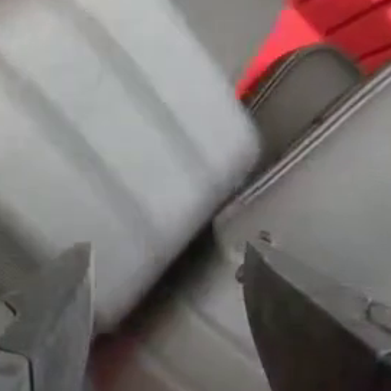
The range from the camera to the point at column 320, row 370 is 7.6 cm.
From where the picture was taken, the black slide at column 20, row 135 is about 13.4 cm away.
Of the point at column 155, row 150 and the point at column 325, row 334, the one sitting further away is the point at column 155, row 150.
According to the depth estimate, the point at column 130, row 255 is 15.3 cm from the camera.
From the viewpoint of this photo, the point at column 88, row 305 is 9.2 cm away.
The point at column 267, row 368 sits 9.5 cm from the camera.
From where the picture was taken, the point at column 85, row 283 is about 8.6 cm away.
